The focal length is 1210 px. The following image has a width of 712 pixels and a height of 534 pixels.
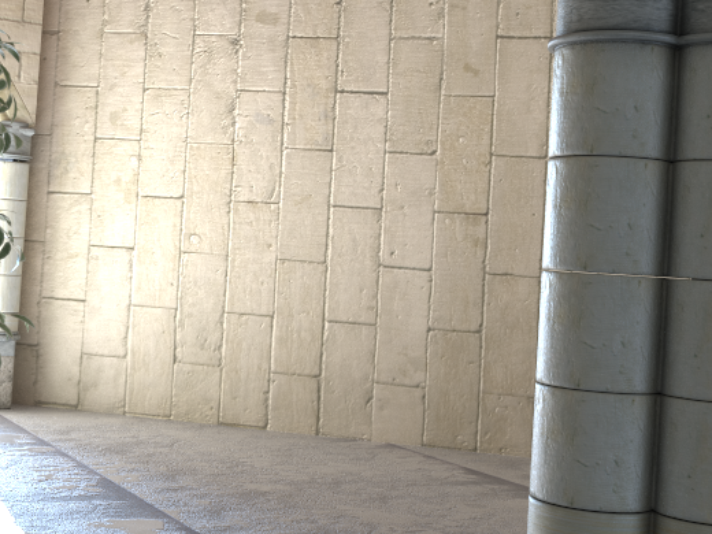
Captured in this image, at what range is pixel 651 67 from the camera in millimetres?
2401

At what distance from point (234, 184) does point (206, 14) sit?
3.51 ft

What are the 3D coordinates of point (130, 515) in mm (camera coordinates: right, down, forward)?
(-880, 969, 4749)

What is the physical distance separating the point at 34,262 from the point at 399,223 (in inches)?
93.7

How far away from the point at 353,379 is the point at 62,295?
1.96 metres

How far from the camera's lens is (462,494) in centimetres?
565

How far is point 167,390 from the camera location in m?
7.44

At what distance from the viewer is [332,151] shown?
283 inches

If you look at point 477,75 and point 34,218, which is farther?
point 34,218

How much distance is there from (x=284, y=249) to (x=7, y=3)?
228cm

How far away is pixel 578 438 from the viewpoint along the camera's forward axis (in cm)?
241

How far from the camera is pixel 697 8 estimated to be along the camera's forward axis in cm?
239

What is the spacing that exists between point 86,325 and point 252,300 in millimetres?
1109

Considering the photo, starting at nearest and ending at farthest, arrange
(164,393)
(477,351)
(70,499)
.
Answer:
(70,499) < (477,351) < (164,393)

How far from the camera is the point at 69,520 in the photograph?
15.0 ft

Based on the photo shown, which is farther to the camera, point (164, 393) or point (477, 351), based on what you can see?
point (164, 393)

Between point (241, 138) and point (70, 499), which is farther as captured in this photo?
point (241, 138)

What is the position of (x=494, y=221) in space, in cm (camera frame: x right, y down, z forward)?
(79, -26, 696)

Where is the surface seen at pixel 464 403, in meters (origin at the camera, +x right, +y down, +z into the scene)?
(0.62, 0.78, 6.99)

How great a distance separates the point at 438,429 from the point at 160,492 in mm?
2223

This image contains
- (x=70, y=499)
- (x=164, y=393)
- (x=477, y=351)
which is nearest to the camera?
(x=70, y=499)

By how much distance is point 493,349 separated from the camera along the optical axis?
6957 mm

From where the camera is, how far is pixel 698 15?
239cm
